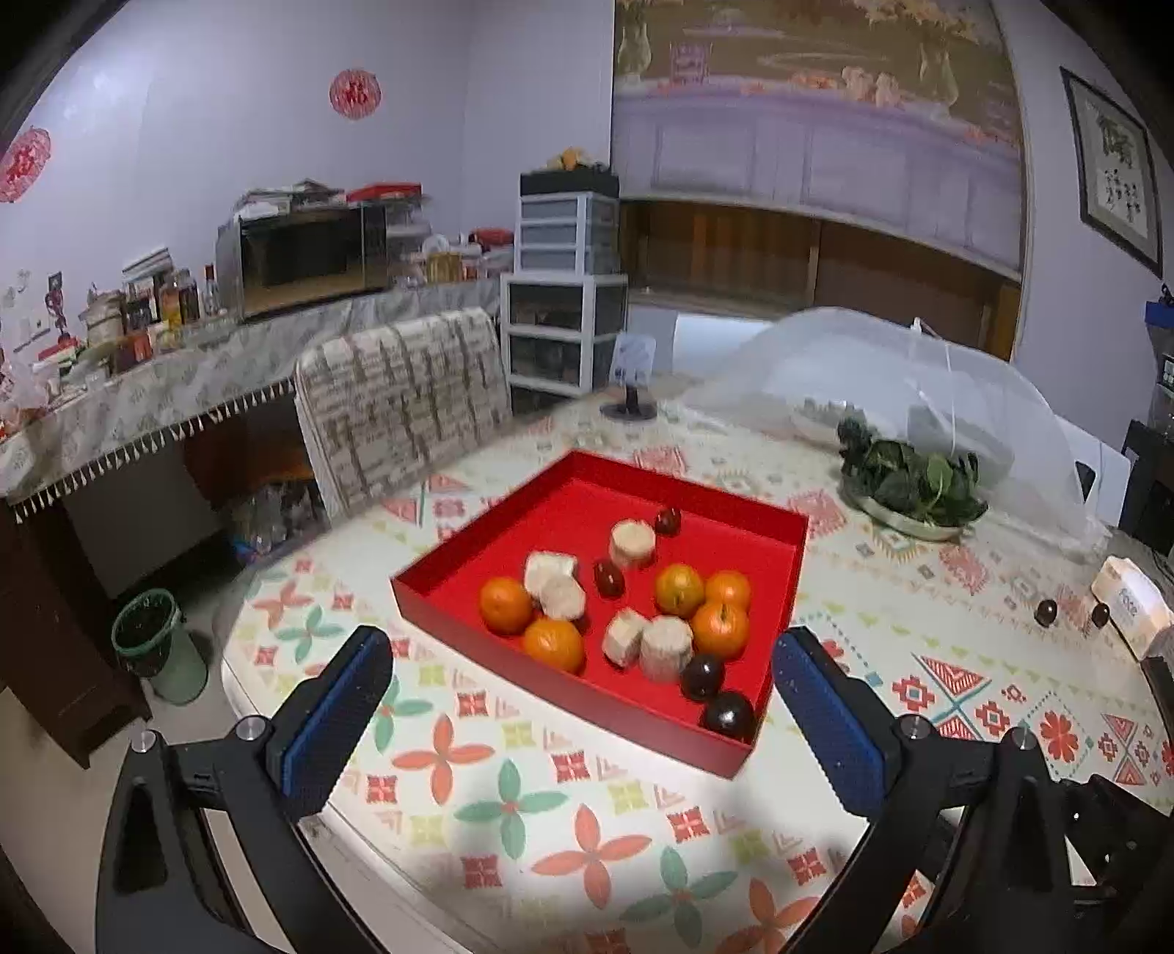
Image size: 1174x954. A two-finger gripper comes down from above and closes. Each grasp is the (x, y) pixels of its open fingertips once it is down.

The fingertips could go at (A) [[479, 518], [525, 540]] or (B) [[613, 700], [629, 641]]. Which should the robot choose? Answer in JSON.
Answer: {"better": "A", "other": "misses"}

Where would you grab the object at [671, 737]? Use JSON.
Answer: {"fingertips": [[546, 733], [569, 669]]}

